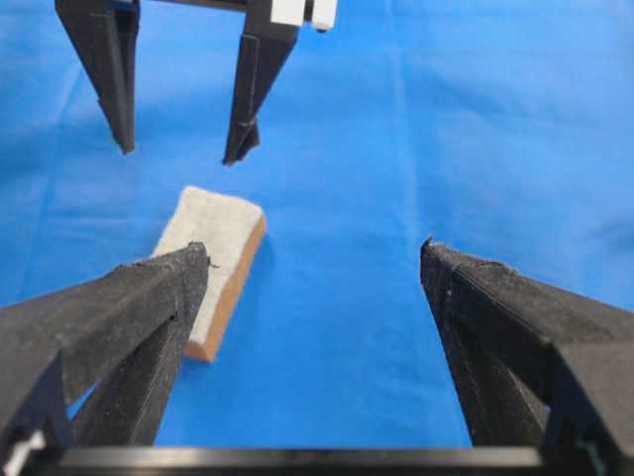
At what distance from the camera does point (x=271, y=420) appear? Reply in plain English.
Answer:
I'd say 0.368 m.
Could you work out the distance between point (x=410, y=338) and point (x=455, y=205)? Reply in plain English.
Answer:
Close to 0.109 m.
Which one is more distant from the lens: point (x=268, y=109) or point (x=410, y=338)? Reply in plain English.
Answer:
The farther one is point (x=268, y=109).
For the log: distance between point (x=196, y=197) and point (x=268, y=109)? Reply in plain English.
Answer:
I'd say 0.122 m.
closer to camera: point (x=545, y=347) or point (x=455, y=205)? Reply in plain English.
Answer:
The closer one is point (x=545, y=347).
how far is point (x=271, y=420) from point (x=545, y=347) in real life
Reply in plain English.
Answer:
About 0.296 m, straight-line.
